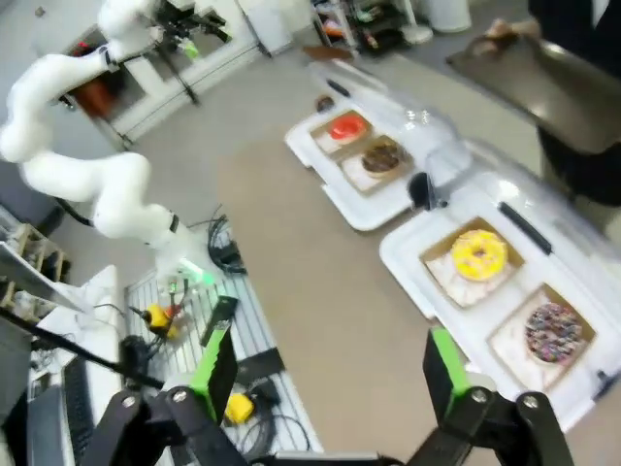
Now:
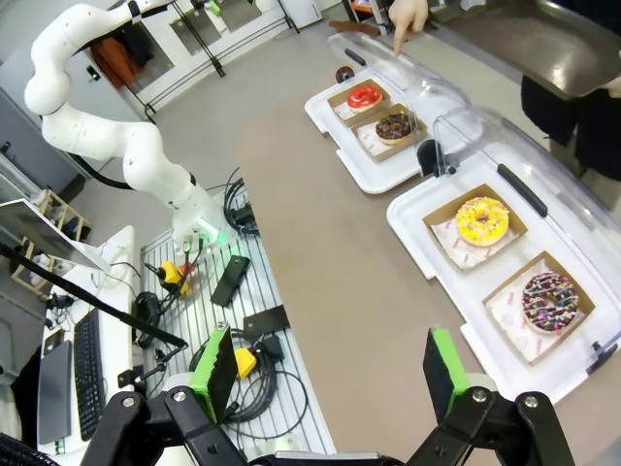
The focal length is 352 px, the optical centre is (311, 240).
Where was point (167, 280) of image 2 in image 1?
[153, 323]
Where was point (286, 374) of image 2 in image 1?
[285, 417]
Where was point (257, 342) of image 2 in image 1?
[252, 386]
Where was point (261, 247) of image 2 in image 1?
[249, 286]
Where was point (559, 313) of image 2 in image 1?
[561, 344]
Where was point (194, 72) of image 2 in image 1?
[168, 101]
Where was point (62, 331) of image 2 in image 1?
[49, 374]
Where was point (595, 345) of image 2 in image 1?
[600, 373]
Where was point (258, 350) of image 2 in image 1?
[254, 395]
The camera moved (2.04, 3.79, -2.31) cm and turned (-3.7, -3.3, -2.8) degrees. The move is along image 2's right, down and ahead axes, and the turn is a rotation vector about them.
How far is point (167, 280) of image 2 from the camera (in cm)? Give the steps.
In image 1: (153, 323)
Lens distortion: too large to triangulate
Depth: about 95.0 cm
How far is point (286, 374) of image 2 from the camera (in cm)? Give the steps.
In image 1: (285, 417)
Lens distortion: too large to triangulate
Depth: about 74.4 cm
